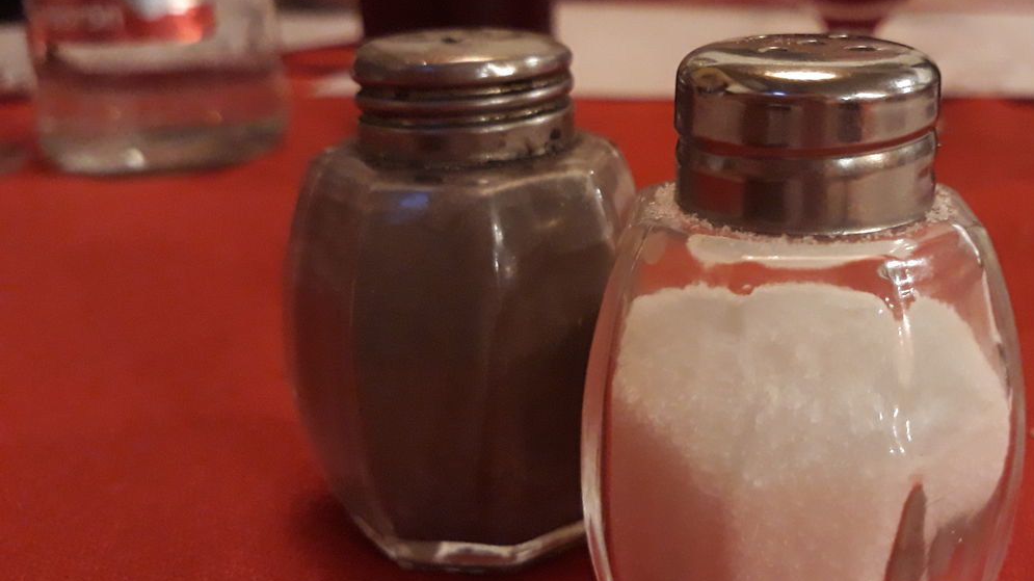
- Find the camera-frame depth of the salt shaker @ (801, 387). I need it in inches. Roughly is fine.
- 8 in or so.
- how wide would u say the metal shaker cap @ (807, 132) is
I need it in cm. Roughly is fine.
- Maybe 3 cm.
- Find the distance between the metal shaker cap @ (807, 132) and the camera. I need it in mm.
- Estimated at 192 mm.
